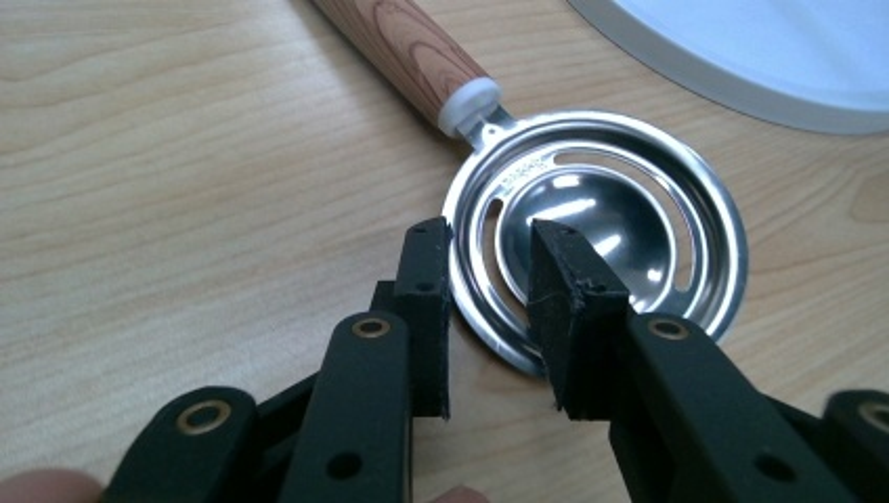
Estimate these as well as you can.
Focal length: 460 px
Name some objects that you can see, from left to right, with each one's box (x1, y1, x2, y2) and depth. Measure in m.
1. metal egg separator: [312, 0, 746, 375]; 0.129 m
2. white plate: [570, 0, 889, 134]; 0.178 m

